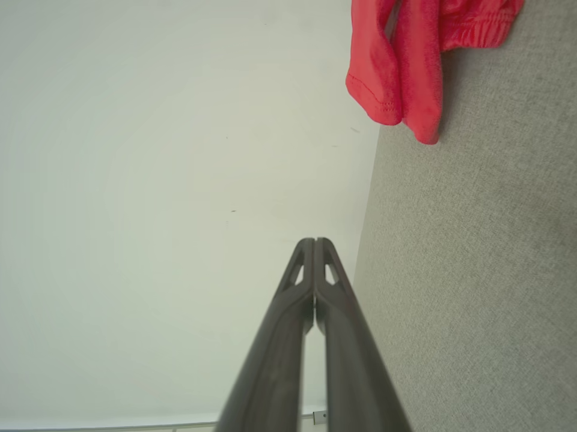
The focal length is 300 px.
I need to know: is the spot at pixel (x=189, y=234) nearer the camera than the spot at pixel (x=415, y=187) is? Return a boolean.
False
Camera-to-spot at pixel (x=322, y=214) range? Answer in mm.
620 mm from the camera.
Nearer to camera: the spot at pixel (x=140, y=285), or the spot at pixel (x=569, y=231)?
I'd say the spot at pixel (x=569, y=231).
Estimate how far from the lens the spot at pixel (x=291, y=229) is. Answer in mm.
636 mm from the camera.
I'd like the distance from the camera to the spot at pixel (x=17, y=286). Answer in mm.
Looks like 681 mm.
